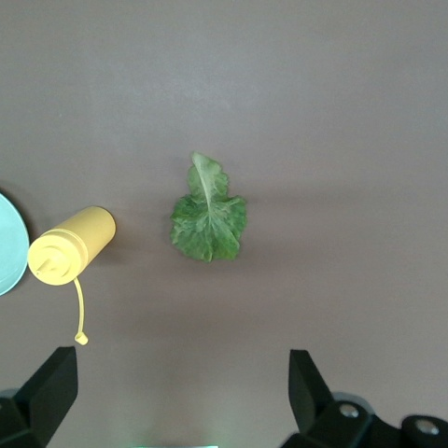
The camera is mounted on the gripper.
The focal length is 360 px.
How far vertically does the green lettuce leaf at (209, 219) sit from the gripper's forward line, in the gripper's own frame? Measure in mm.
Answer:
Up by 23mm.
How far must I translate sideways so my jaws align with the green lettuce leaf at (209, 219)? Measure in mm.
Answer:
Right by 13mm.
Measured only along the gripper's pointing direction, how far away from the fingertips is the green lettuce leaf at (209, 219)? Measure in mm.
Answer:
395mm.
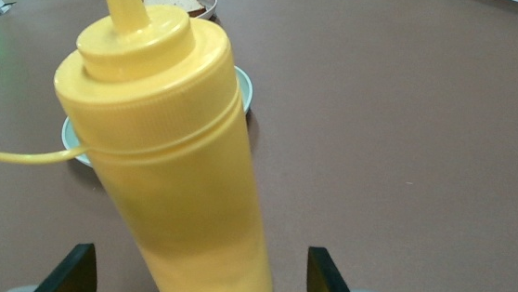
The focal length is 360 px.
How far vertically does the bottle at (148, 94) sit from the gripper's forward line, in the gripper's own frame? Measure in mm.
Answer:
Up by 75mm.
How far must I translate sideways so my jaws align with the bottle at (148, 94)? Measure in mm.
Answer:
Left by 12mm.
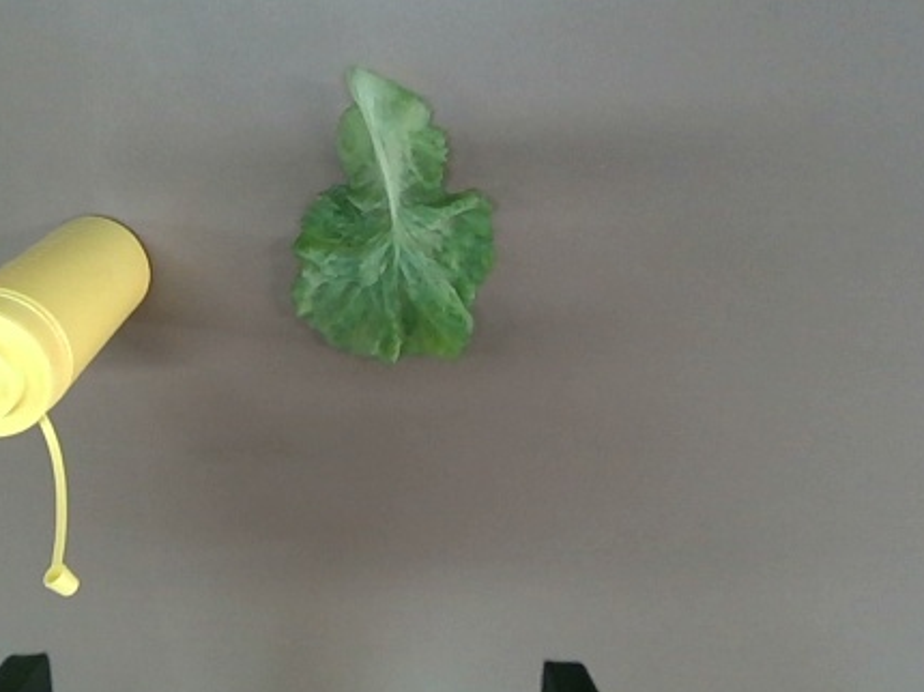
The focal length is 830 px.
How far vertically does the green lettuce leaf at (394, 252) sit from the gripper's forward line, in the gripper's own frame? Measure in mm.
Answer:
Up by 93mm.
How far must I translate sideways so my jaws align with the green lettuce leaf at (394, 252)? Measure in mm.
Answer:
Right by 34mm.
